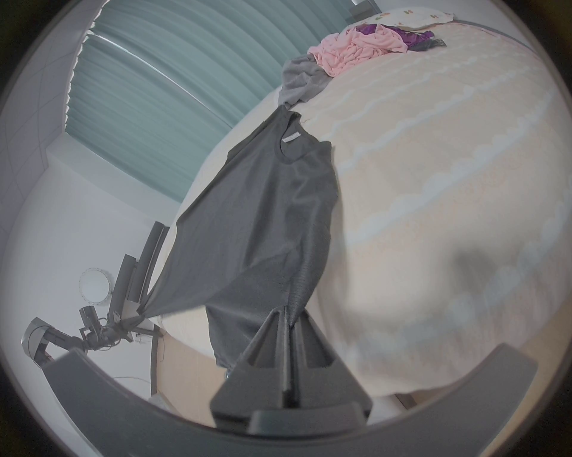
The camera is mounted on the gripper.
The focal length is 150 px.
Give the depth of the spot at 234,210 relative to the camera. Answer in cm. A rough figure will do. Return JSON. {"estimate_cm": 25}
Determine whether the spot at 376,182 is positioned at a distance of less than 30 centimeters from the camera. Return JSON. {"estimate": true}
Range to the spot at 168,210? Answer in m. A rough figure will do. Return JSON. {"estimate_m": 2.18}
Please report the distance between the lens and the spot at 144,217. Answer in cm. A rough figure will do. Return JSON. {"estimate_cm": 181}
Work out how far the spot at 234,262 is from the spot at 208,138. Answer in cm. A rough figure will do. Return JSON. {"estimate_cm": 192}
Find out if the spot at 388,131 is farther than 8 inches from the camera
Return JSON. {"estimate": false}
